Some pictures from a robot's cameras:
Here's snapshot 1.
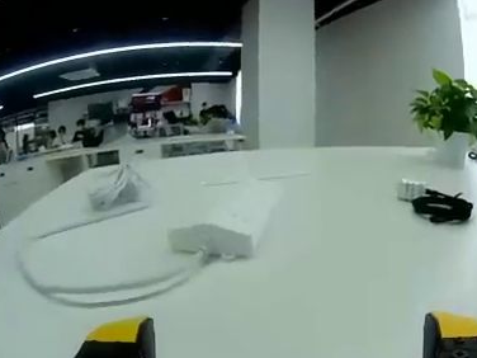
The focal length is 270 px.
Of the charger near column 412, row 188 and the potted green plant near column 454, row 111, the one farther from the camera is the potted green plant.
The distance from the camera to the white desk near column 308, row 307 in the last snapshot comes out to seventeen centimetres.
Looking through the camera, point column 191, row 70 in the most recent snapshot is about five hundred twenty-two centimetres away.
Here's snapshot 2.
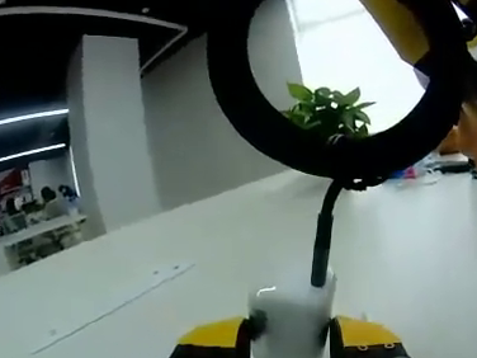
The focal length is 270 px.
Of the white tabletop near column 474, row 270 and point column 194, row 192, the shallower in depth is the white tabletop near column 474, row 270.
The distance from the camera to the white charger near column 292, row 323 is ten centimetres.
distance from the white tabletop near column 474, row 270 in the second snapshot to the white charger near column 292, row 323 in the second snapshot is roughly twenty-four centimetres
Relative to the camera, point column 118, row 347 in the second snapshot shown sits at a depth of twenty-one centimetres.
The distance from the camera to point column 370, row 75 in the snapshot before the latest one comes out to two hundred eighty centimetres.
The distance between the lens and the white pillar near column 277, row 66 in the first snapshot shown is two hundred eighty-five centimetres.
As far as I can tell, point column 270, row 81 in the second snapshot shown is two hundred fifty centimetres from the camera.
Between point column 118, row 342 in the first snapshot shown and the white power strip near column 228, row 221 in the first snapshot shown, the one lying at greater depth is the white power strip near column 228, row 221 in the first snapshot shown.
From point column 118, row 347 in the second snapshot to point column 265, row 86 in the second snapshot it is two hundred fifty-nine centimetres.
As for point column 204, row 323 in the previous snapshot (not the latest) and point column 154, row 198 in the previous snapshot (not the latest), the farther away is point column 154, row 198 in the previous snapshot (not the latest).
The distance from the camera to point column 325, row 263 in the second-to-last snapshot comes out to twenty-three centimetres.
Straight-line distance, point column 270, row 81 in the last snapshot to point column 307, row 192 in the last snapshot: one hundred ninety-three centimetres.
